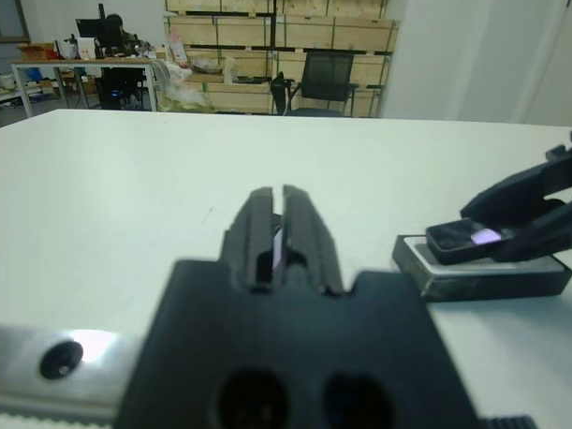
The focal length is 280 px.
depth at the spot at pixel (x=116, y=74):
10.0 ft.
distance from the spot at pixel (x=116, y=74) to the office chair at (x=324, y=83):
8.0 ft.
farther object (the spot at pixel (x=509, y=144) | the office chair at (x=324, y=83)):
The office chair at (x=324, y=83).
